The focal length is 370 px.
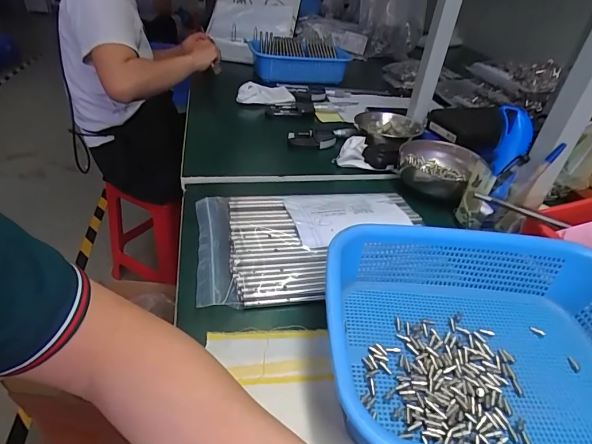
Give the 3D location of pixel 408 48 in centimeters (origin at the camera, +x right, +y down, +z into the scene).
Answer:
(43.3, -67.1, 141.4)

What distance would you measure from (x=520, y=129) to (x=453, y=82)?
0.642 meters

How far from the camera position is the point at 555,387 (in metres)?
0.320

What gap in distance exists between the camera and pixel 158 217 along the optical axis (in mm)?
1056

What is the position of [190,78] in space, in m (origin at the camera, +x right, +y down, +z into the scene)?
(-0.248, -0.339, 0.863)

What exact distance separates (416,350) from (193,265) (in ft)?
0.798

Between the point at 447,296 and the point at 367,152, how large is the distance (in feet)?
0.981

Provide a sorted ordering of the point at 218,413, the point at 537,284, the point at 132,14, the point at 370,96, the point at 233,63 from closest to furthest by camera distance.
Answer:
the point at 218,413
the point at 537,284
the point at 132,14
the point at 370,96
the point at 233,63

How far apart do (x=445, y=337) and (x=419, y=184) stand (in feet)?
0.866

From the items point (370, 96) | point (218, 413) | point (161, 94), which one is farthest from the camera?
point (370, 96)

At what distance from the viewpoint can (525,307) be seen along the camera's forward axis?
0.382 m

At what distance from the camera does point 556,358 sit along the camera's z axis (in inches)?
13.43

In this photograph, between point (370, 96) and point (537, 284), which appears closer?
point (537, 284)

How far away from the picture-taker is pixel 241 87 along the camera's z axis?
2.707 ft

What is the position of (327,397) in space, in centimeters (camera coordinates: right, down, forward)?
(2.6, 14.4, 29.9)

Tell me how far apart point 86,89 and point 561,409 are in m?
0.980

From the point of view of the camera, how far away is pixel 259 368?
313 millimetres

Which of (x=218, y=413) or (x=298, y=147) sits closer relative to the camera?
(x=218, y=413)

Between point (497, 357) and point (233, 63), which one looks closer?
point (497, 357)

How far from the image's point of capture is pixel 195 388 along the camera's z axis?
242 mm

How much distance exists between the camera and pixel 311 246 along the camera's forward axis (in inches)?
16.61

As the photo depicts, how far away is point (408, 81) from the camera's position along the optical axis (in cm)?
104.1

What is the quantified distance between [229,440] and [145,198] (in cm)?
91.4
